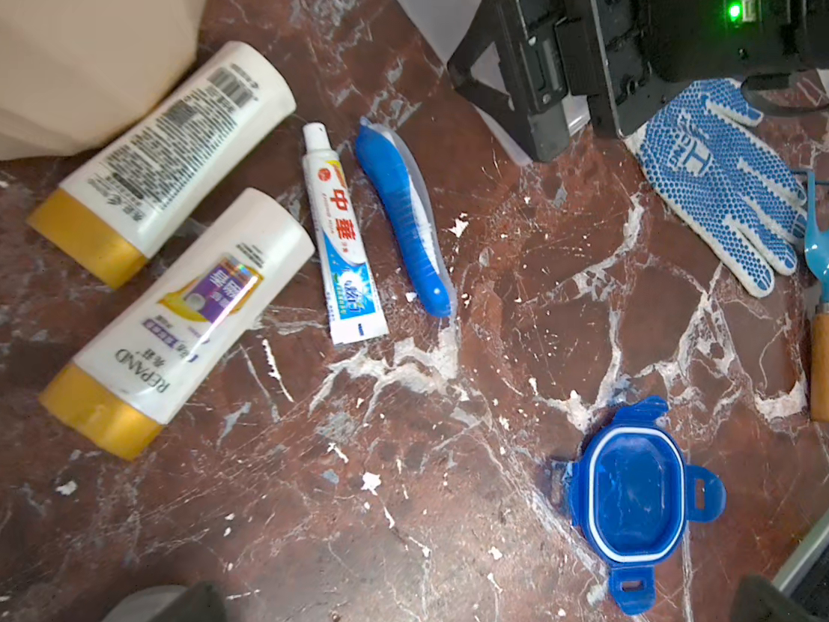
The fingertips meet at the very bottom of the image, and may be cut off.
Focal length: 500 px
Prompt: How much should the claw move across and up or down to aim at the blue-dotted glove?
[A] 18 centimetres to the right; 1 centimetre up
[B] 18 centimetres to the left; 1 centimetre up
Response: [A]

Prompt: Left or right of the gripper: the lid @ column 77, row 399?
[A] left
[B] right
Response: [A]

Prompt: Sighting down the gripper, is the toothbrush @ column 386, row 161 within 2.8 centimetres of that line?
[A] Yes
[B] No
Response: [B]

Prompt: In the direction the gripper is pointing, how far off is the lid @ column 77, row 399?
[A] 5 centimetres
[B] 10 centimetres
Response: [B]

Prompt: how far is the blue-dotted glove in front of gripper along the direction its pointing
[A] 32 centimetres
[B] 60 centimetres
Response: [A]

Prompt: The toothbrush: still ahead of the fingertips after they advance 30 centimetres in the direction they face?
[A] Yes
[B] No
Response: [B]

